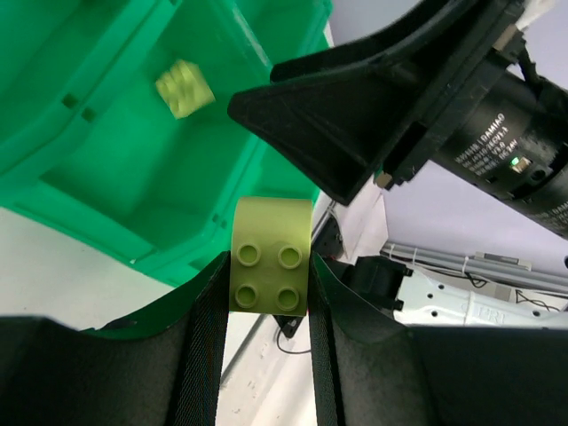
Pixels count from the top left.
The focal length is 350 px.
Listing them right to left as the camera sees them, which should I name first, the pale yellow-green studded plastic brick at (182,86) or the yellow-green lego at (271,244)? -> the yellow-green lego
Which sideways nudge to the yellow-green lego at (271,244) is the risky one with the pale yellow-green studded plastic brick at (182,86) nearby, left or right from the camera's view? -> left
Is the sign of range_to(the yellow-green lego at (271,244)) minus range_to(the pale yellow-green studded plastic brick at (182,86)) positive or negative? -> negative
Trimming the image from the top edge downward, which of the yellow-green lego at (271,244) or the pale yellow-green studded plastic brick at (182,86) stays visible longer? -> the yellow-green lego
